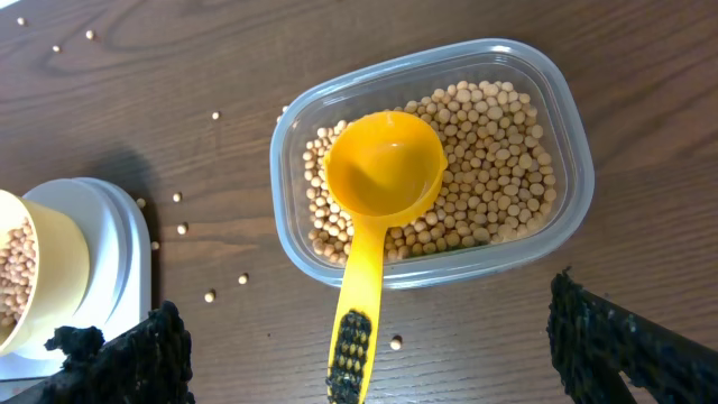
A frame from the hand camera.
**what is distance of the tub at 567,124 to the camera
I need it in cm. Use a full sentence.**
In this image, the depth of the tub at 567,124 is roughly 17.2 cm.

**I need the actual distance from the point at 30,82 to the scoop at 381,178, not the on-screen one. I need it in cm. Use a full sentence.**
The 3D distance between the point at 30,82 and the scoop at 381,178 comes to 43.2 cm.

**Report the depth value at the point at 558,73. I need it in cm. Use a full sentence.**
The distance between the lens and the point at 558,73 is 17.6 cm.

